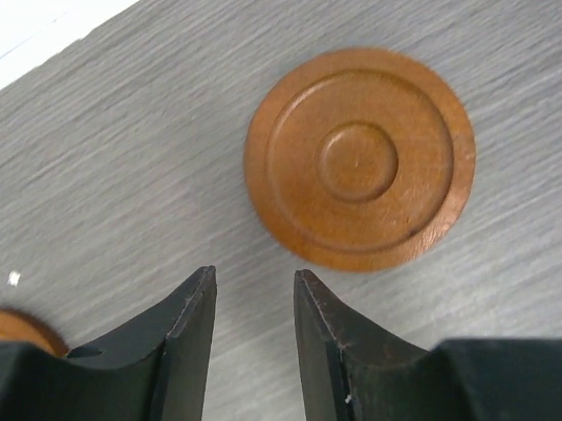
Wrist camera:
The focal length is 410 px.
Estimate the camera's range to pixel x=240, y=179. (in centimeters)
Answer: Around 21.9 centimeters
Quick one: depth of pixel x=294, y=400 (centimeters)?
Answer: Around 20.8 centimeters
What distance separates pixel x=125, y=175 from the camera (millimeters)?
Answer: Around 227 millimeters
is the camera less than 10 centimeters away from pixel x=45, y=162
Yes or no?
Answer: No
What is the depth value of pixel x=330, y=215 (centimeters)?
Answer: Around 20.4 centimeters
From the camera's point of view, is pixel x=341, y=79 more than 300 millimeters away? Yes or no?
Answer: No
